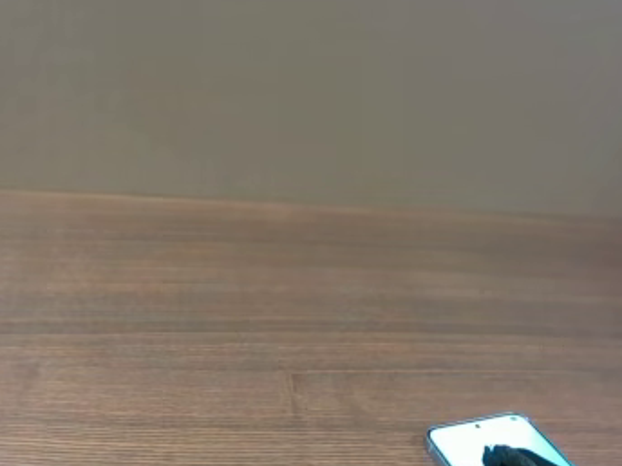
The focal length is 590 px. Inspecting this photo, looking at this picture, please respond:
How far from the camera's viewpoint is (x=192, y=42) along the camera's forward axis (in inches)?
21.69

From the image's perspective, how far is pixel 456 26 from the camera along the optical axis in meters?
0.59

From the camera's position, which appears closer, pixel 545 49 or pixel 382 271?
pixel 382 271

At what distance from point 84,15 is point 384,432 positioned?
439 mm

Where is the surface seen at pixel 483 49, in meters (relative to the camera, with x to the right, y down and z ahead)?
(0.163, -0.176, 0.607)

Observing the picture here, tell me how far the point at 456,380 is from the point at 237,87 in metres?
0.34

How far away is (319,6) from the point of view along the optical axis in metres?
0.56

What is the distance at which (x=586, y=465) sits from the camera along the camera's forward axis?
1.164ft

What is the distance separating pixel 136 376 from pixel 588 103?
1.763 ft

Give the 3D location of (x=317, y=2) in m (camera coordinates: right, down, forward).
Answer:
(0.003, -0.211, 0.556)

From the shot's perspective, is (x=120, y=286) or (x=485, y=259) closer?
(x=120, y=286)

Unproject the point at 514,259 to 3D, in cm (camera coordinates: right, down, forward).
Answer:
(19.0, 2.6, 59.3)

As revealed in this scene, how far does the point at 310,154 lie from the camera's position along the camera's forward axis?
62.3 centimetres

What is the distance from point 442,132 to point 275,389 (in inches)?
14.63

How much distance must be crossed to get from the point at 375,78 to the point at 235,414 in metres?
0.38

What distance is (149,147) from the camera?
0.59 meters

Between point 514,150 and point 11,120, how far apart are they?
52.0 cm

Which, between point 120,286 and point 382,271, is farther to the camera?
point 382,271

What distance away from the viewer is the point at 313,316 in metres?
0.45

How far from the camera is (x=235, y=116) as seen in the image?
59.0 centimetres

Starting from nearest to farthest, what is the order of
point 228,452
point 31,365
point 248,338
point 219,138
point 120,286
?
point 228,452 → point 31,365 → point 248,338 → point 120,286 → point 219,138

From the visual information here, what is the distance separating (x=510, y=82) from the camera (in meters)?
0.63

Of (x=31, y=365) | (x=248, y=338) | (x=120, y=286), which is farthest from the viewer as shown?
(x=120, y=286)
